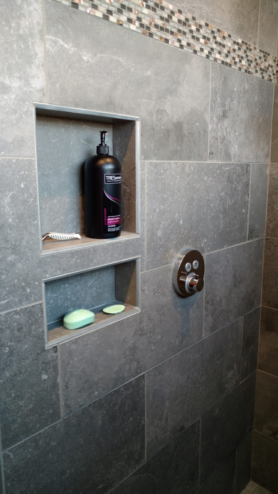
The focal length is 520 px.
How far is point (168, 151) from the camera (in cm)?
149.3
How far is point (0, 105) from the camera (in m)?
1.109
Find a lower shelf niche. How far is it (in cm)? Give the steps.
Pixel: (89, 298)
Edges: (45, 317), (136, 276)
Apparent size = sqrt((136 - 45)^2 + (317 - 276)^2) = 100 px
True size: about 27.5 cm
Depth = focal length * true size / apparent size = 520 * 27.5 / 100 = 143.0 cm
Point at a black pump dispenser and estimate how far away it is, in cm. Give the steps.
Pixel: (102, 193)
Edges: (102, 130), (102, 238)
Apparent size = 238 - 130 = 108 px
True size: about 27.4 cm
Depth = focal length * true size / apparent size = 520 * 27.4 / 108 = 131.9 cm
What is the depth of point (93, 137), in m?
1.394
